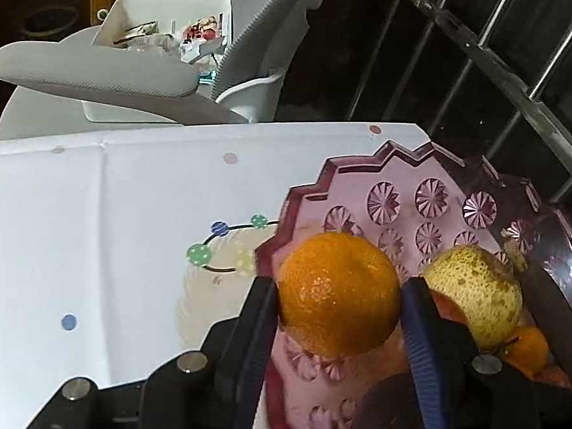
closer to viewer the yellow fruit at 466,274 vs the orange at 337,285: The orange.
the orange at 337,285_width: 0.035 m.
